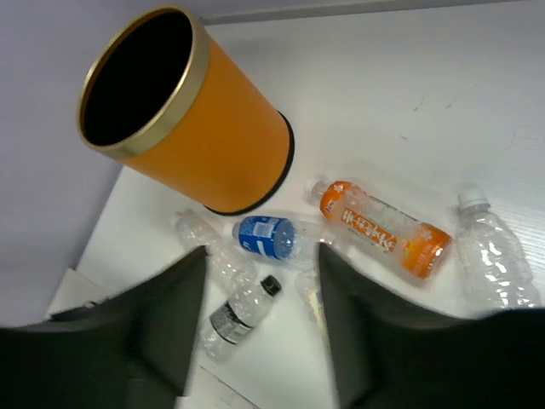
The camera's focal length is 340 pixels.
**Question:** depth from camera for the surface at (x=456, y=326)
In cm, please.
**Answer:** About 4.1 centimetres.

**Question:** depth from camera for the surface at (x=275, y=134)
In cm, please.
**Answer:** About 54.9 centimetres.

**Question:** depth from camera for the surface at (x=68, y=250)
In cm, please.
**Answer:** About 80.5 centimetres.

